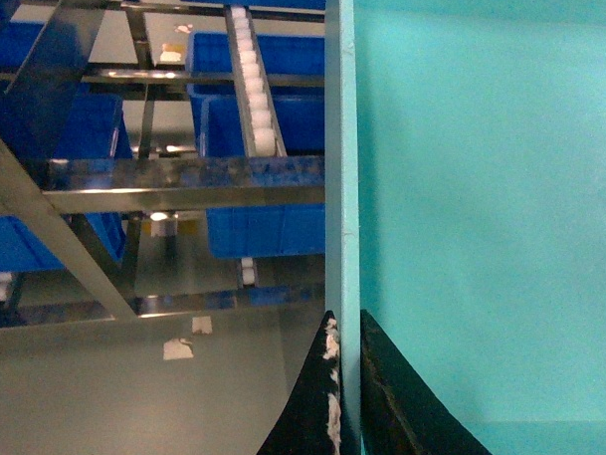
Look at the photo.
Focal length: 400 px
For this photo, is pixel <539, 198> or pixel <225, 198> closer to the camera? Pixel <539, 198>, it seems.
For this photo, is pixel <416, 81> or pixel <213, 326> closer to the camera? Pixel <416, 81>, it seems.
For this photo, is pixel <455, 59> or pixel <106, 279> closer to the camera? Pixel <455, 59>, it seems.
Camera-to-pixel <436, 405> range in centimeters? I'd estimate 6.8 centimeters.
